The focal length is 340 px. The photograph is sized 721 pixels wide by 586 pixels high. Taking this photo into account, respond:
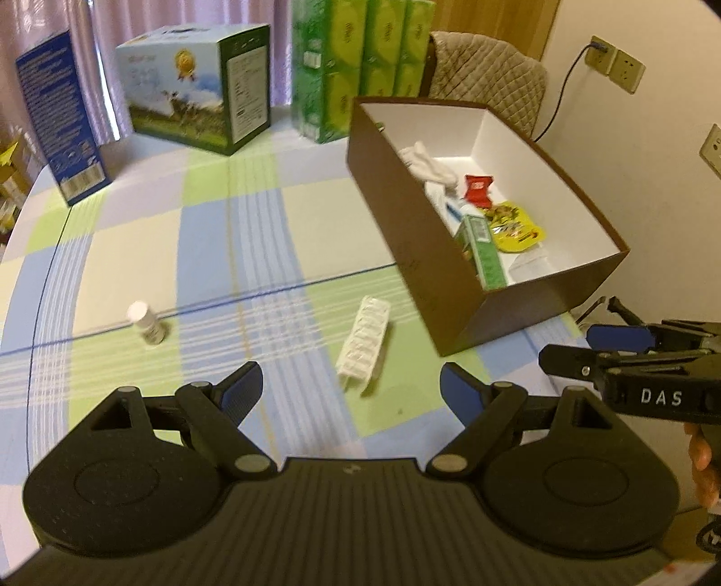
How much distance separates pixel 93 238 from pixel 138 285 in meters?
0.137

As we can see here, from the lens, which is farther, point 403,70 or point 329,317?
point 403,70

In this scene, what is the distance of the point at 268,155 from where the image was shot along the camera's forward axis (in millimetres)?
511

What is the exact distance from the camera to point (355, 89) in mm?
498

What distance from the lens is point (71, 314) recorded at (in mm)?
306

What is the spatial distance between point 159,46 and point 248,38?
0.493 feet

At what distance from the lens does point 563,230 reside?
39.9 centimetres

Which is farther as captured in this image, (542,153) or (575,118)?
(575,118)

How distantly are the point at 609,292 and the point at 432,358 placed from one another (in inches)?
29.19

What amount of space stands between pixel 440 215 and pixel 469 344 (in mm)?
134

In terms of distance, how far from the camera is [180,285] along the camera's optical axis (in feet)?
1.154

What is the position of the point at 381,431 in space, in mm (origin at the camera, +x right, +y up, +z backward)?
(27, -131, -283)

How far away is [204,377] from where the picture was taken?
295 millimetres

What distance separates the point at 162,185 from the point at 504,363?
1.738 ft

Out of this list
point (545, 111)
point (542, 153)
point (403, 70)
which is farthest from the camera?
point (545, 111)

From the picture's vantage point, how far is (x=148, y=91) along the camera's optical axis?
440mm

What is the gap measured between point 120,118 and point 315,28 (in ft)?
1.448

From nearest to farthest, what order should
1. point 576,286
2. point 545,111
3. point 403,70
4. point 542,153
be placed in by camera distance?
point 576,286
point 542,153
point 403,70
point 545,111

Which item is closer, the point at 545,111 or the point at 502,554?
the point at 502,554

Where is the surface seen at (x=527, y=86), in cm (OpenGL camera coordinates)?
(46.8, 53.2, -69.4)

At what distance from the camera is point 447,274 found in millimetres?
288

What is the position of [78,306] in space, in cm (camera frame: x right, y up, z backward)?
(-33.8, -2.6, -31.3)

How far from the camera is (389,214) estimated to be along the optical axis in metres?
0.389
